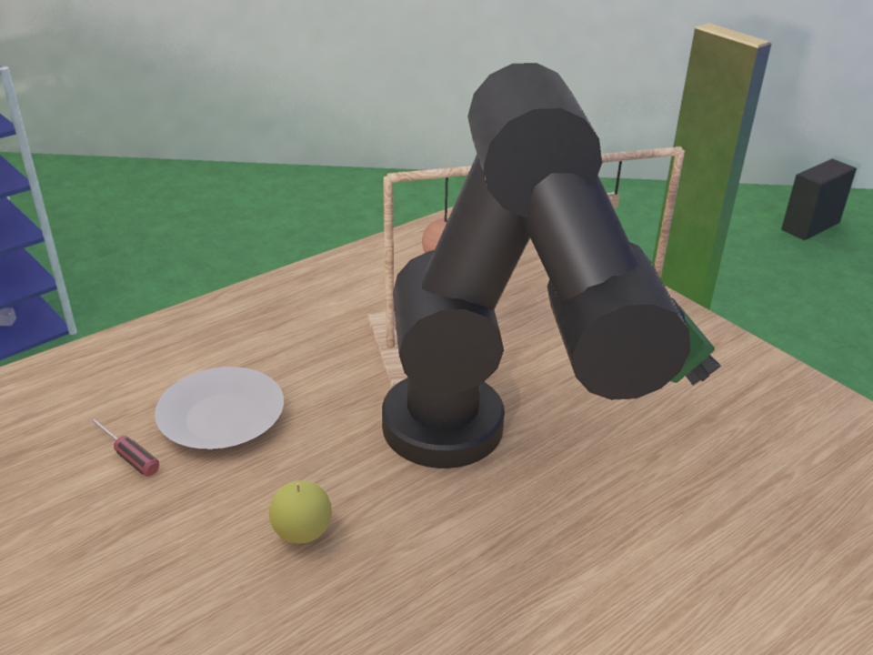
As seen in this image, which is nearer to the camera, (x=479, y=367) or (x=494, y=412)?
(x=479, y=367)

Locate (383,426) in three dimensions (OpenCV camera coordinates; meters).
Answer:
(-0.061, 0.114, 1.039)

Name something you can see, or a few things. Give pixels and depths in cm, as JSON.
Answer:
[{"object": "screwdriver", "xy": [134, 454], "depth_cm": 99.0}]

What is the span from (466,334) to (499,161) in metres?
0.191

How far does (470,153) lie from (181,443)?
2.750 meters

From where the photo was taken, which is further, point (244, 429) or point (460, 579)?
point (244, 429)

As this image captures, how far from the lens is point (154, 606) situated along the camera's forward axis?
85.3 centimetres

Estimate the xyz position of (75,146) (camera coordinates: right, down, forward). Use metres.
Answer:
(-1.471, -0.737, 3.681)

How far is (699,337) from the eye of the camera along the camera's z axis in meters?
0.926

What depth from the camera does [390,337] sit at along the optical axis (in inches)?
45.82

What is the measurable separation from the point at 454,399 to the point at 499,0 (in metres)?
2.595

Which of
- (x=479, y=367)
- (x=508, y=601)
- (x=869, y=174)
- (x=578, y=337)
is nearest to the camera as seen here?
(x=578, y=337)

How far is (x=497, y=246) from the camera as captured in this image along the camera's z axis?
88.1 centimetres

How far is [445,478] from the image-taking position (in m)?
0.999

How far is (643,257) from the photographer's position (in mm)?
865

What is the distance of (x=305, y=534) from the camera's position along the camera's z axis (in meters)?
0.890

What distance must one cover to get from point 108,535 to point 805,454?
30.42 inches

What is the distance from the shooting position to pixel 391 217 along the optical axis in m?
1.064
